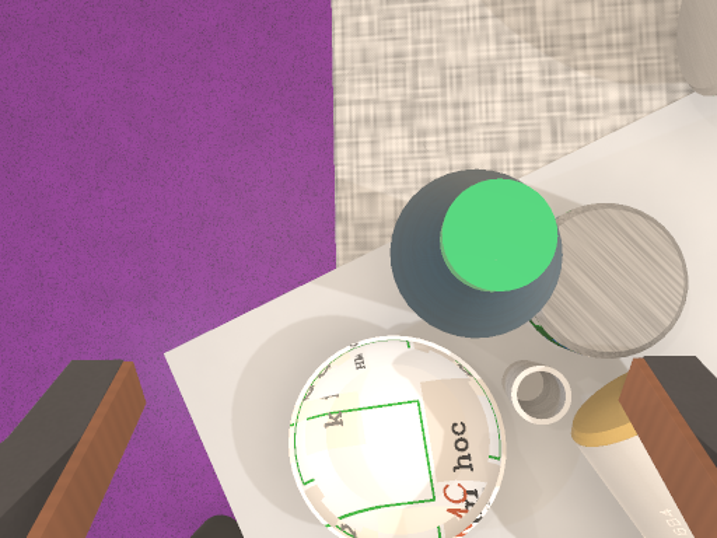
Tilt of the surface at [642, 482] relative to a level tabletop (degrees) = 43
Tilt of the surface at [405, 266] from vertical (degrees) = 26
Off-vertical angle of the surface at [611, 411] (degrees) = 0
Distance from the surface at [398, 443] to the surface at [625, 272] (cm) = 16.3
